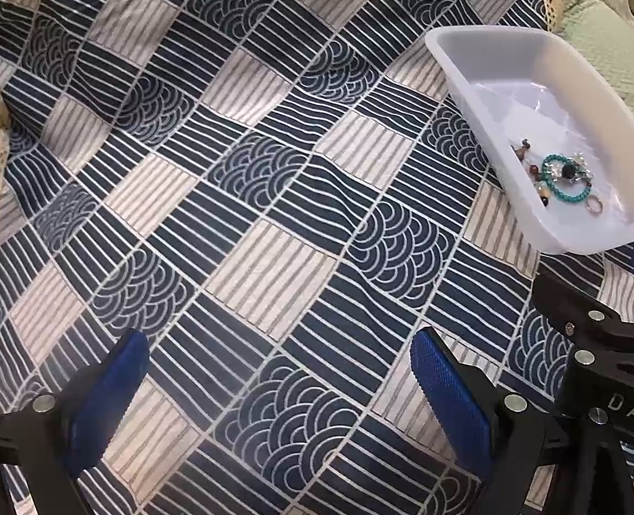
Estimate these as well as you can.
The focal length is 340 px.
depth to the cloth at <220, 146> (cm) = 30.6
spatial distance the spot at pixel <44, 152> to the cloth at <220, 146> (cm) = 22.5
the spot at pixel <182, 197> to the spot at pixel <422, 133> straight line (cm) = 23.5
distance camera to the spot at pixel <285, 359> (cm) = 21.9
distance from the spot at pixel <207, 144> to the spot at pixel <228, 498> (cm) = 30.2
the spot at pixel <228, 498> observed depth (cm) = 17.5
3D distance between the spot at pixel <129, 47> and the spot at pixel <285, 359> (cm) = 32.7
